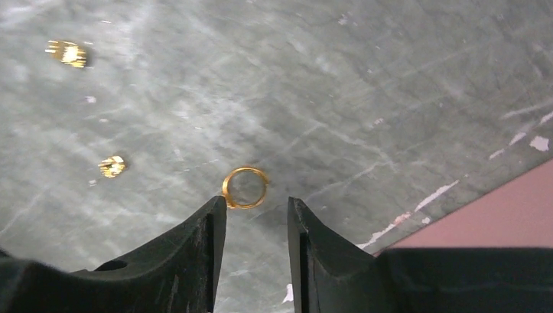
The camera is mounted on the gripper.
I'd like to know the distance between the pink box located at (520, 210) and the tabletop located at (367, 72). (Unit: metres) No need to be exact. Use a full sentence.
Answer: The distance from the pink box located at (520, 210) to the tabletop located at (367, 72) is 0.10 m.
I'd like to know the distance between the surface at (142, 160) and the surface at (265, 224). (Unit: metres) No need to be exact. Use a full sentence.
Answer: The distance from the surface at (142, 160) to the surface at (265, 224) is 0.07 m.
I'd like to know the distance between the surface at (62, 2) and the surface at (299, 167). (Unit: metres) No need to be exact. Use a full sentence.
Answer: The distance from the surface at (62, 2) to the surface at (299, 167) is 0.13 m.
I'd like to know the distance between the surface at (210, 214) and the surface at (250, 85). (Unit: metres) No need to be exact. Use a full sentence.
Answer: The distance from the surface at (210, 214) to the surface at (250, 85) is 0.06 m.
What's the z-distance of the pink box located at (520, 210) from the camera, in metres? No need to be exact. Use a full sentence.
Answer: From the lens, the pink box located at (520, 210) is about 0.16 m away.
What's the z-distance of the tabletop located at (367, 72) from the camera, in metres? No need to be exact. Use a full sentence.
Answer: The tabletop located at (367, 72) is at a depth of 0.14 m.
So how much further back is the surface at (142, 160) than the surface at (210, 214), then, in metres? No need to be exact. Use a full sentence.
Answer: The extra depth of the surface at (142, 160) over the surface at (210, 214) is 0.04 m.
